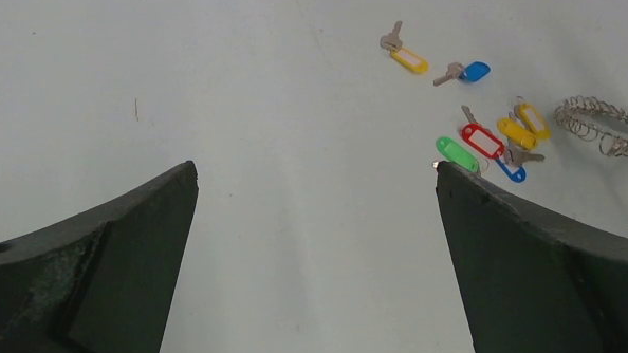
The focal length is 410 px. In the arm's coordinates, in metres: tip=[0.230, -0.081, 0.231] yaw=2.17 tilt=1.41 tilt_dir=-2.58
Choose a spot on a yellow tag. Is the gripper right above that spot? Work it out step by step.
Yellow tag: pixel (406, 56)
Where the gripper would land: (267, 280)
Offset right in the image ≈ 0.145 m
Offset up in the image ≈ 0.248 m
Image right, in the arm's axes = (cos(yaw), sin(yaw)) = (cos(2.17), sin(2.17)) = (-0.564, 0.826)
Image up, in the arm's axes = (-sin(yaw), cos(yaw)) = (-0.826, -0.564)
Move = offset right × image right + offset up × image up = 0.145 × (-0.564, 0.826) + 0.248 × (-0.826, -0.564) = (-0.287, -0.020) m
Goal = tip + move = (0.230, -0.081) + (-0.287, -0.020) = (-0.057, -0.101) m
Length of the move = √((-0.287)² + (-0.020)²) = 0.288 m
Lined up (within 0.02 m)? 0.288 ≥ 0.02, so no
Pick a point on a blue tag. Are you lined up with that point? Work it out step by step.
Blue tag: pixel (469, 70)
Where the gripper would land: (267, 280)
Offset right in the image ≈ 0.223 m
Offset up in the image ≈ 0.238 m
Image right, in the arm's axes = (cos(yaw), sin(yaw)) = (cos(2.17), sin(2.17)) = (-0.564, 0.826)
Image up, in the arm's axes = (-sin(yaw), cos(yaw)) = (-0.826, -0.564)
Move = offset right × image right + offset up × image up = 0.223 × (-0.564, 0.826) + 0.238 × (-0.826, -0.564) = (-0.322, 0.050) m
Goal = tip + move = (0.230, -0.081) + (-0.322, 0.050) = (-0.092, -0.031) m
Length of the move = √((-0.322)² + 0.050²) = 0.326 m
Lined up (within 0.02 m)? 0.326 ≥ 0.02, so no
